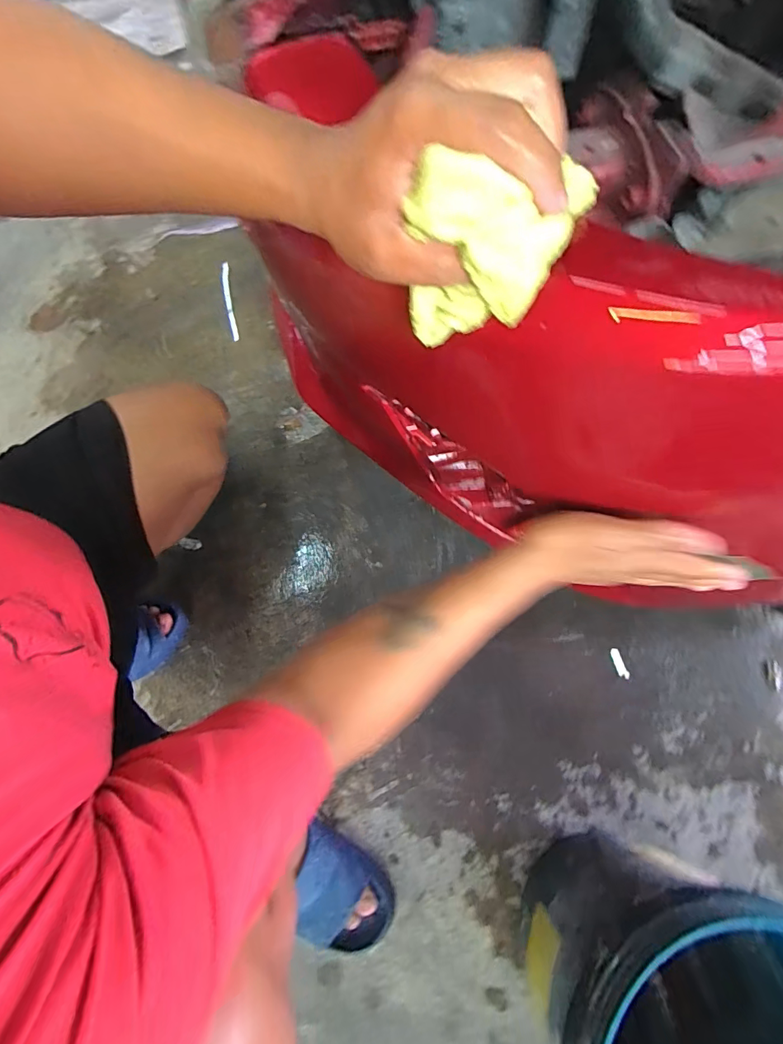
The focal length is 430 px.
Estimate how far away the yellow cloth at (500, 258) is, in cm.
22.3
